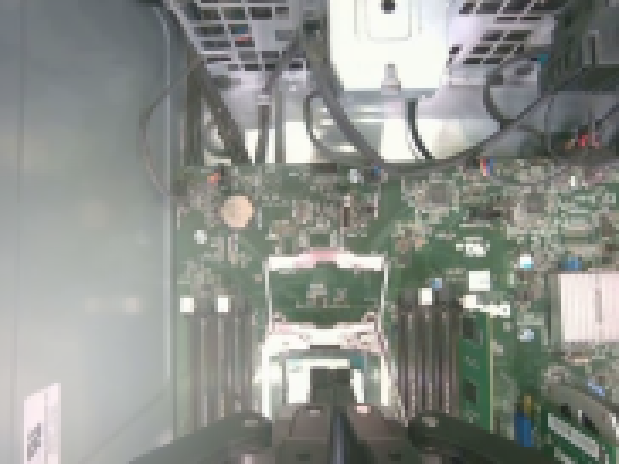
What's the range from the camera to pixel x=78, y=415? About 142mm
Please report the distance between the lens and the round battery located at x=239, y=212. About 231mm
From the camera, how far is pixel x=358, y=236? About 234mm
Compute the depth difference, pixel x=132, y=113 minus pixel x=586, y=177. About -39mm
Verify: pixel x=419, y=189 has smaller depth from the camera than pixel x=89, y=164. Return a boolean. False
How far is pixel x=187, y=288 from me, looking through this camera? About 235mm
